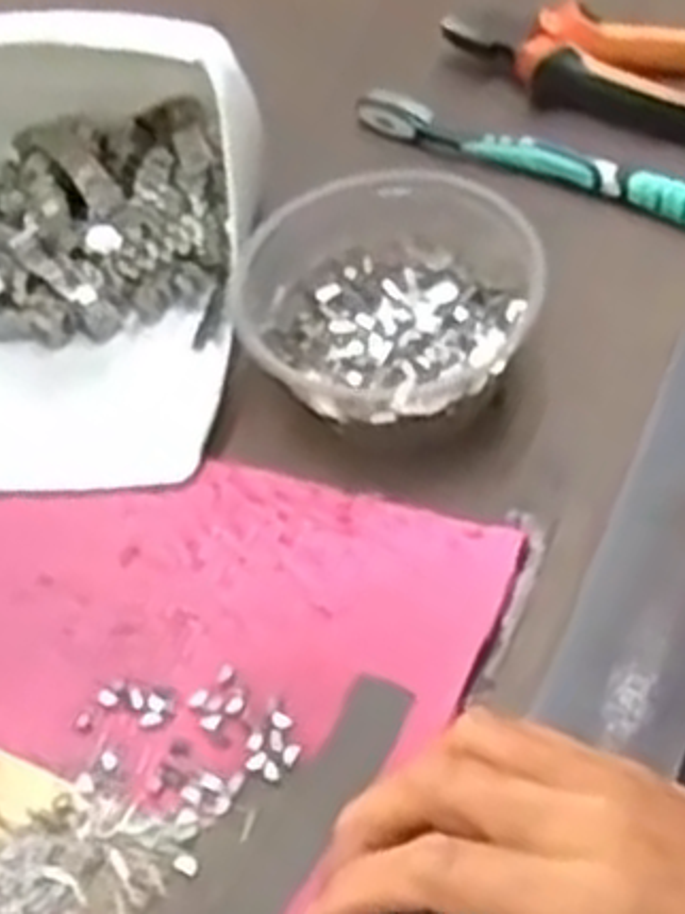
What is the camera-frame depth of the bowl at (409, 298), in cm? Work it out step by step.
Opposite edges: (231, 296), (545, 296)
True size across the line of sight ~ 11.2 cm
Size in pixels = 545 - 231 = 314 px
Focal length ~ 1550 px
Distance from the camera = focal length * true size / size in pixels = 1550 * 11.2 / 314 = 55.3 cm
